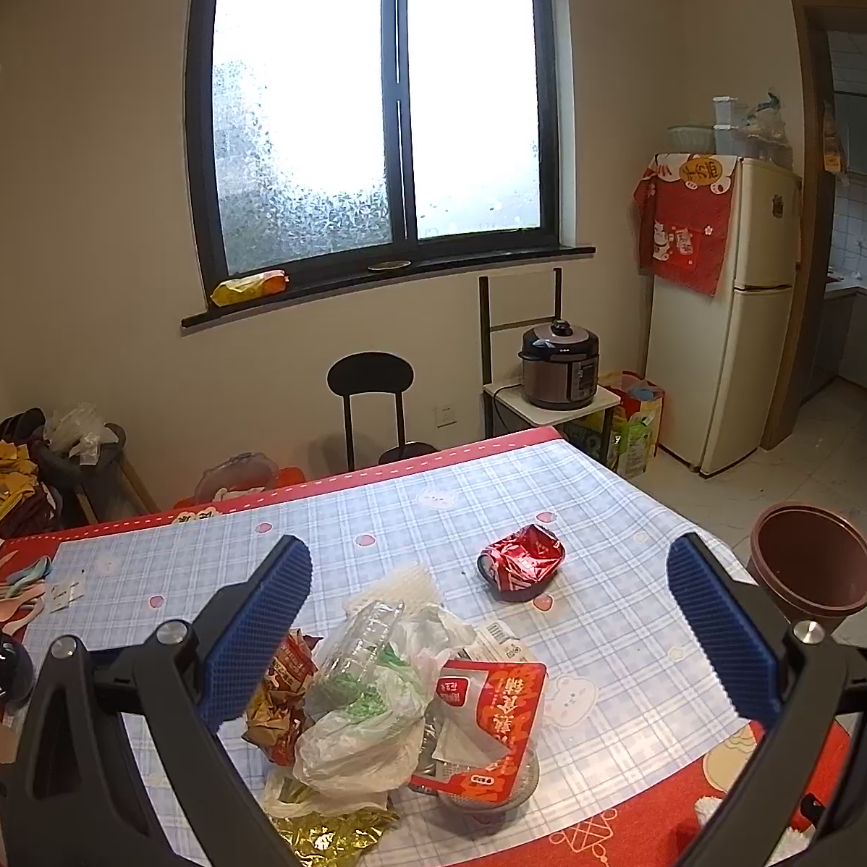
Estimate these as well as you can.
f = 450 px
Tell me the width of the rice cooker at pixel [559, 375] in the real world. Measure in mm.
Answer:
267 millimeters
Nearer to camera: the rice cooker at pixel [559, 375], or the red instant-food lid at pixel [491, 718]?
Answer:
the red instant-food lid
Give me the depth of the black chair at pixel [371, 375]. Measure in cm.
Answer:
118.8 centimeters
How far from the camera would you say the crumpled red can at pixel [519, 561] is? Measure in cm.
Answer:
54.0 centimeters
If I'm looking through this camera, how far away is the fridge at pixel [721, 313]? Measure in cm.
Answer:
153.4 centimeters
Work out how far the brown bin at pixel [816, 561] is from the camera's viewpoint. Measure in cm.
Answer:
64.9 centimeters
